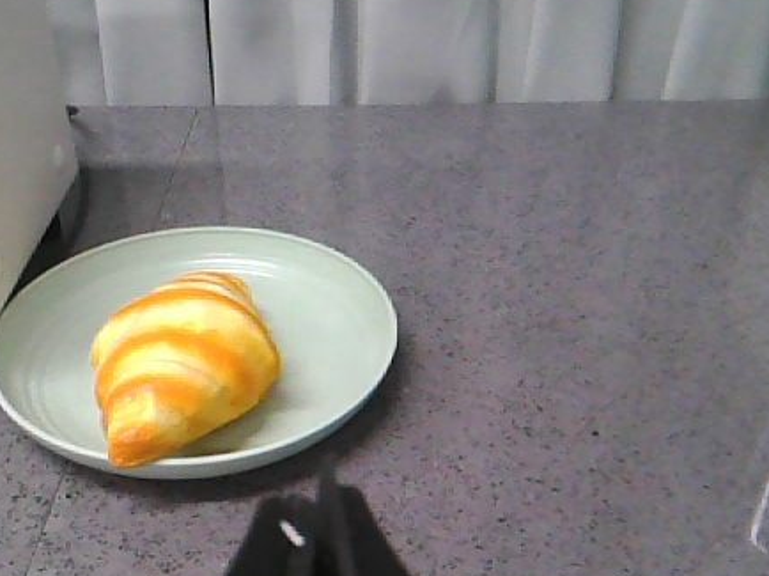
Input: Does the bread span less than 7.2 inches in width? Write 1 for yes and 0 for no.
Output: 1
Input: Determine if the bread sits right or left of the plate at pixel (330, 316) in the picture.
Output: left
